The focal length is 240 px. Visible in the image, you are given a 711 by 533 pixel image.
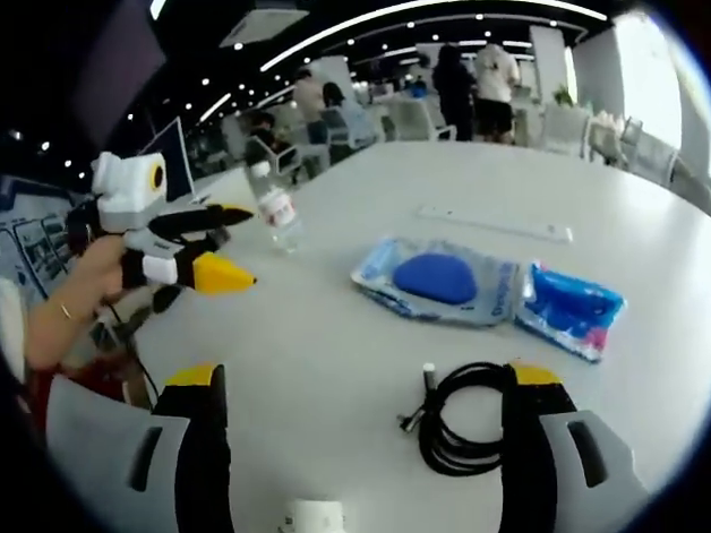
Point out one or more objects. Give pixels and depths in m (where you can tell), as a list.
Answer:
- white cup (314, 524)
- blue tissue pack (568, 307)
- coiled black cable (465, 414)
- white power strip (494, 224): 0.360 m

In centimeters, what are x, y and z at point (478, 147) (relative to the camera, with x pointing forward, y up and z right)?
(71.1, 43.1, 44.2)

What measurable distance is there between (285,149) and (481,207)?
2.51 m

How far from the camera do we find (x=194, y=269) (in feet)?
0.49

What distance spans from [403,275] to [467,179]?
37.2 centimetres

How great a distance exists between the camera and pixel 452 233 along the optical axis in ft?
1.22

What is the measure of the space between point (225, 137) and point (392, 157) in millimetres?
5504

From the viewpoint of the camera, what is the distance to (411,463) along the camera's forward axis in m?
0.15

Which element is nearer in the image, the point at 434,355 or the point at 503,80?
the point at 434,355

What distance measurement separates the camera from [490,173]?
20.39 inches

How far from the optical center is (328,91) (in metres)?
2.11

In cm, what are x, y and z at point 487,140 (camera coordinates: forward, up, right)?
(196.8, 130.4, 135.8)

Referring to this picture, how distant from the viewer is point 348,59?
3880mm

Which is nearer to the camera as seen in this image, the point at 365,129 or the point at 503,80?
the point at 503,80

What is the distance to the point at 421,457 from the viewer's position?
0.15 m

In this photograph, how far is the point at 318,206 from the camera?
589mm

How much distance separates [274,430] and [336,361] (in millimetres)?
107

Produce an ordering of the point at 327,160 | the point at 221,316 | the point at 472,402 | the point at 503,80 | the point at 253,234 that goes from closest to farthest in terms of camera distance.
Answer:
the point at 472,402 → the point at 221,316 → the point at 253,234 → the point at 503,80 → the point at 327,160
